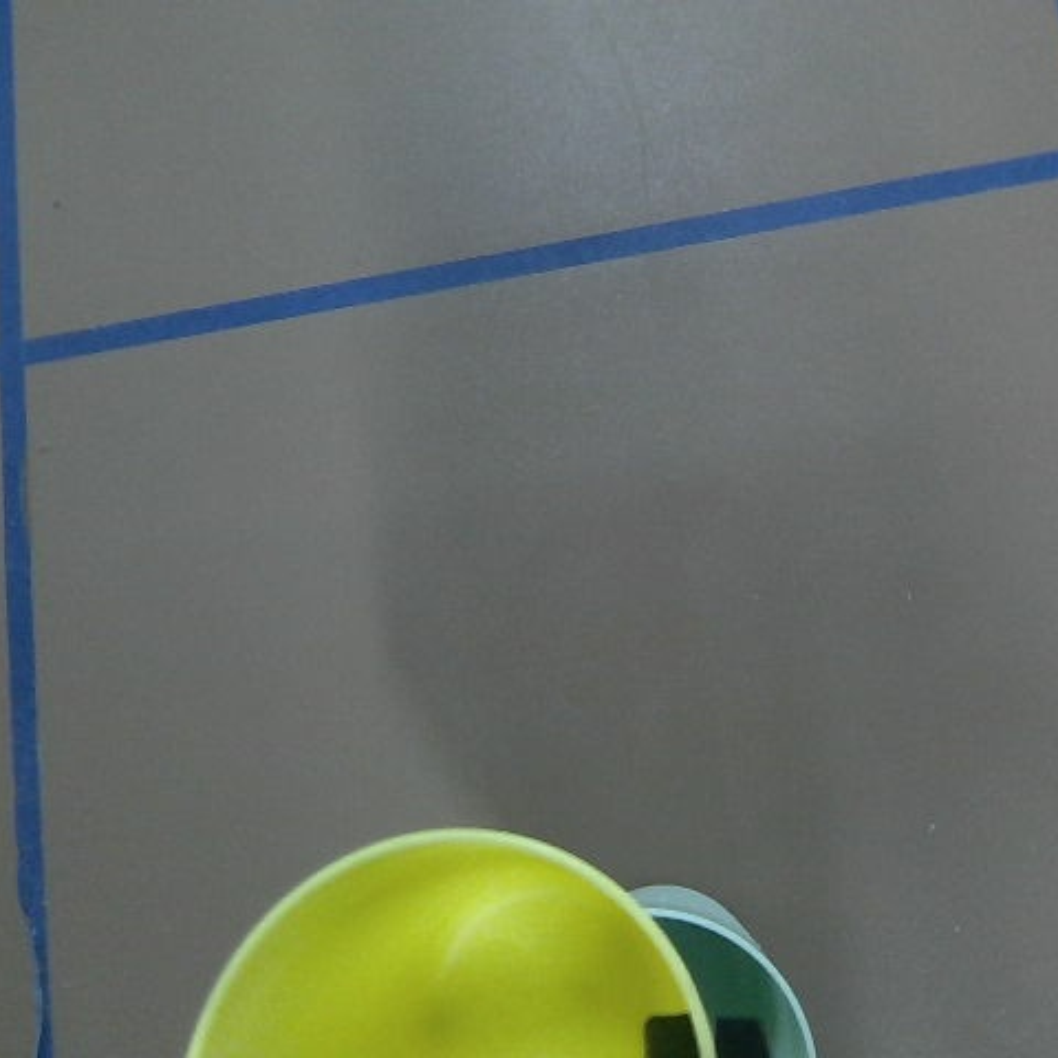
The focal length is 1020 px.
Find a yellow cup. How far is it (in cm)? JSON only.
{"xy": [437, 942], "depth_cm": 20.6}
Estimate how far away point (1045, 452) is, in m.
0.34
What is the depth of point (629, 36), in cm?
37.7
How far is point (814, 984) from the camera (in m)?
0.33
